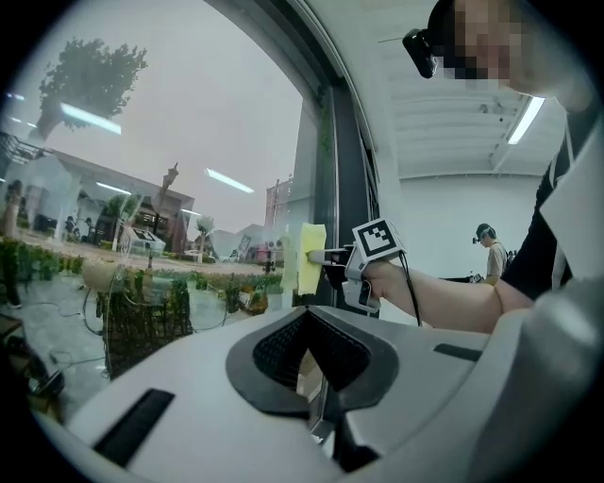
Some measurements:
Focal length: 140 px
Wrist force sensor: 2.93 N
(1) Distance from camera to the cloth at (311, 240): does it exceed 0.2 meters? Return JSON.
Solution: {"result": true}
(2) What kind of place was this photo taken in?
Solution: It was taken indoors, in a white room beside a large window.
(3) what is distance of the spot at pixel (313, 287) to the camera
[m] Return JSON.
Solution: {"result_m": 0.310}
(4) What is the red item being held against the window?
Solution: It's yellow, not red; it looks like a cloth or sponge.
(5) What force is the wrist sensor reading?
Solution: 2.93 N
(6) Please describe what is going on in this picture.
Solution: A person wearing a head-mounted device reaches toward a large window, with a yellow item held against the glass by a tool that has a black and white marker on it. Trees, hedges and buildings can be seen through the window. Another person stands further back in the white room.
(7) Looking at this photo, what's the depth of the spot at pixel (376, 124)? [m] Return JSON.
Solution: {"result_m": 1.087}
